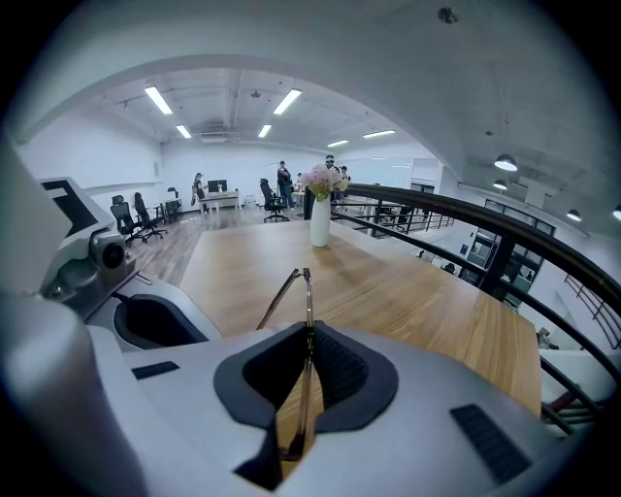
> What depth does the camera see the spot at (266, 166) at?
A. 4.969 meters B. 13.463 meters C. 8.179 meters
A
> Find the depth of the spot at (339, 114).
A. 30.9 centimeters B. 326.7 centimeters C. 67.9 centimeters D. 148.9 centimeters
B
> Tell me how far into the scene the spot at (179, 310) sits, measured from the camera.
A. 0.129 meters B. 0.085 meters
B
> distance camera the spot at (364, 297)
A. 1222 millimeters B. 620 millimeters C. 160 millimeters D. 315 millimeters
D
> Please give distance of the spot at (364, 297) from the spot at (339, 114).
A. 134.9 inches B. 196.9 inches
B
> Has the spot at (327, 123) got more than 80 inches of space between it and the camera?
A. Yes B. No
A
